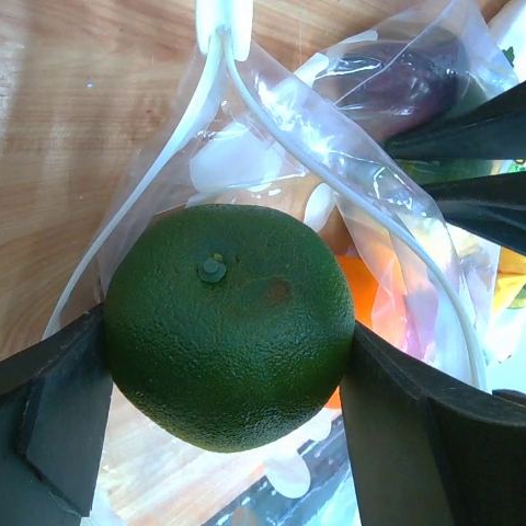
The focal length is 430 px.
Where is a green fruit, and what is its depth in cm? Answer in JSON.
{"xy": [229, 317], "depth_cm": 10.5}
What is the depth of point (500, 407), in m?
0.073
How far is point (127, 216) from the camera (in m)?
0.140
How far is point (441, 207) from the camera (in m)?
0.185
